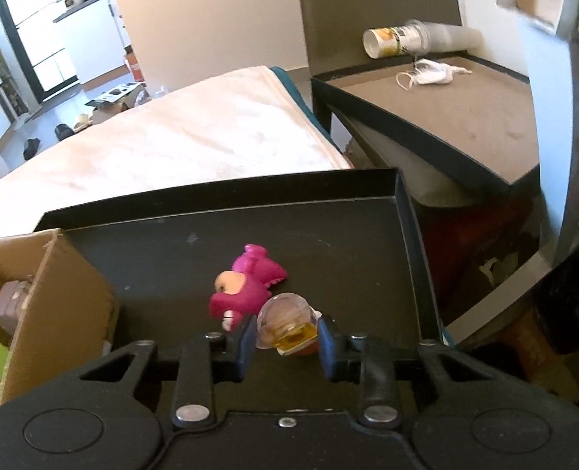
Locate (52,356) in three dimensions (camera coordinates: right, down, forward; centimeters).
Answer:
(-13.8, 6.9, 13.7)

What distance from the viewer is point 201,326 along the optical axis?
0.682 ft

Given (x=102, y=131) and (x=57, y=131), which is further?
(x=57, y=131)

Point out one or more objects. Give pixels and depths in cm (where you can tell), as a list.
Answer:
- box (64, 287): 15.9 cm
- clear mug (285, 322)
- black tray (322, 236): 24.0 cm
- face mask (429, 77): 43.2 cm
- dark side table (472, 107): 37.8 cm

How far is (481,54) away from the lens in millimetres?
510

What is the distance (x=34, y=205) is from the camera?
35.5cm

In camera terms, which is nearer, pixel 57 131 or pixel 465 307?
pixel 465 307

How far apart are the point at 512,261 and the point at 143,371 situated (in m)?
0.56

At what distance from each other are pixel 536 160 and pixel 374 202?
23.4 cm

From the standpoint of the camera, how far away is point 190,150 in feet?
1.15

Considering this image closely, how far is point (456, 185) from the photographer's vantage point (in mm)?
281

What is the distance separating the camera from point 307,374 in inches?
7.04

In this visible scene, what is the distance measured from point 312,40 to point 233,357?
22.43 inches

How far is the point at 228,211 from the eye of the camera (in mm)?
272

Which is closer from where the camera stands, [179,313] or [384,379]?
[384,379]

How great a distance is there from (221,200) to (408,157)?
19.8 cm

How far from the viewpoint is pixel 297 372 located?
0.18 m

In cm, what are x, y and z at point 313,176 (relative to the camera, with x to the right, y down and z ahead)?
(1.9, -4.6, 24.7)
